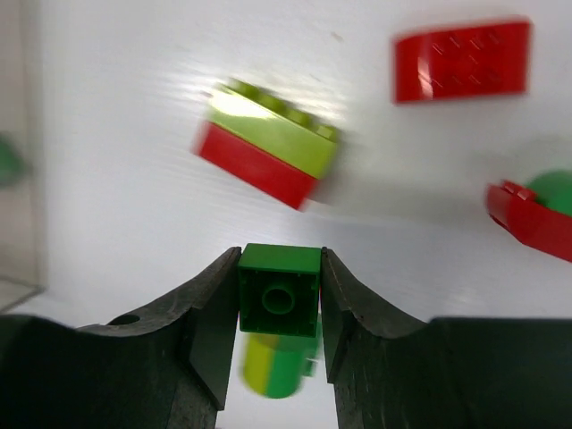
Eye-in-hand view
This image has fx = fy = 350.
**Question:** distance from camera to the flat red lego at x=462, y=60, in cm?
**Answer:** That's 15.7 cm.

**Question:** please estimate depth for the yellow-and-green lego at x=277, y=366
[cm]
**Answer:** That's 18.8 cm.

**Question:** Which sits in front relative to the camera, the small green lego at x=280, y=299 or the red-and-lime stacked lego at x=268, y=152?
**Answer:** The small green lego, by the look of it.

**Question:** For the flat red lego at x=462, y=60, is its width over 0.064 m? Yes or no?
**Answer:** No.

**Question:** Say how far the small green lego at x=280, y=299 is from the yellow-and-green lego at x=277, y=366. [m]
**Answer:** approx 0.073 m

